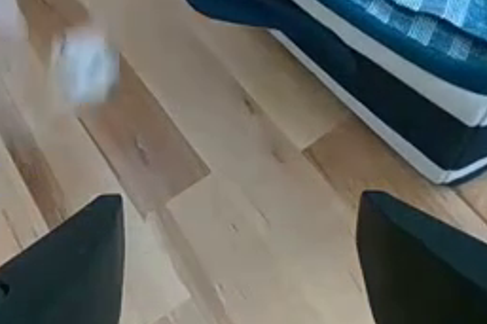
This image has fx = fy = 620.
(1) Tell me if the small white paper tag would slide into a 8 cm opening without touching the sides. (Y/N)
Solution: Y
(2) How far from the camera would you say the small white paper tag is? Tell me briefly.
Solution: Close to 38.8 cm.
